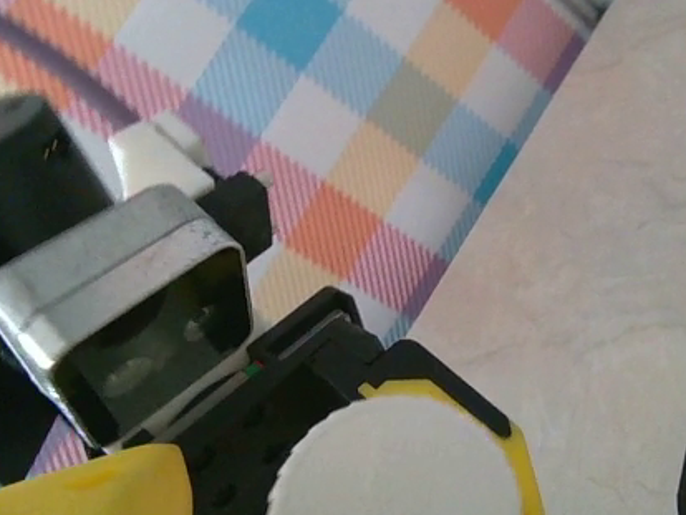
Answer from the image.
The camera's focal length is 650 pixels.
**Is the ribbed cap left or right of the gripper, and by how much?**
Left: 0.008 m.

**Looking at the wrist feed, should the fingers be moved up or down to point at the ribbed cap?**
Down.

